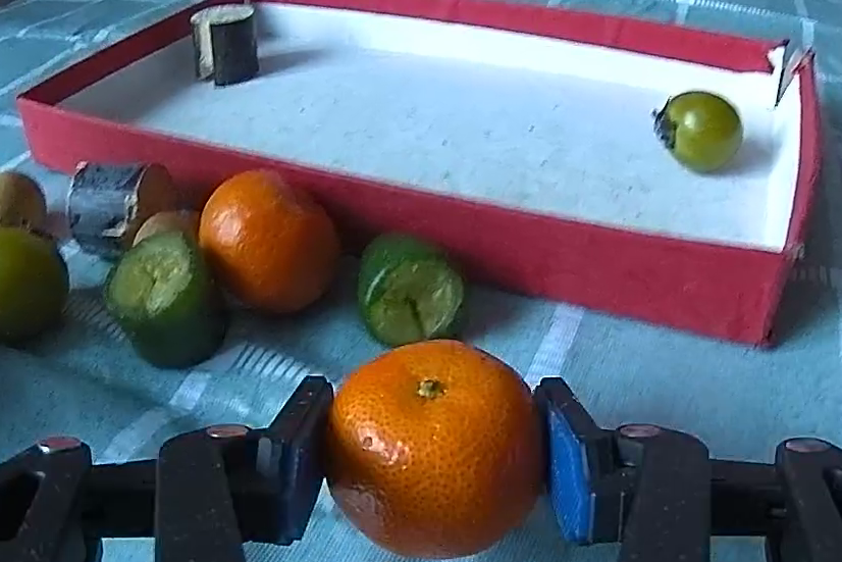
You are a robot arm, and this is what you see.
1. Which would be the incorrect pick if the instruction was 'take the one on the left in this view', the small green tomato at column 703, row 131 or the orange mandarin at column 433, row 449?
The small green tomato
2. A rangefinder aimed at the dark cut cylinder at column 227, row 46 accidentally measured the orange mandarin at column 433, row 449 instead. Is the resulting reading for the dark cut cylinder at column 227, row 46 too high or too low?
Too low
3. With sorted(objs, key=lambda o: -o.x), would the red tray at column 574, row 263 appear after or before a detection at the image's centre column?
Before
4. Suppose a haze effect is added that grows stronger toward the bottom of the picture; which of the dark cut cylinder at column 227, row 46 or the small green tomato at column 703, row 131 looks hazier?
The small green tomato
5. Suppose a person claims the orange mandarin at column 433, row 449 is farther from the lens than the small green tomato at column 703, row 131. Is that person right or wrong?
Wrong
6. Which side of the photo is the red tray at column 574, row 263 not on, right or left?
Left
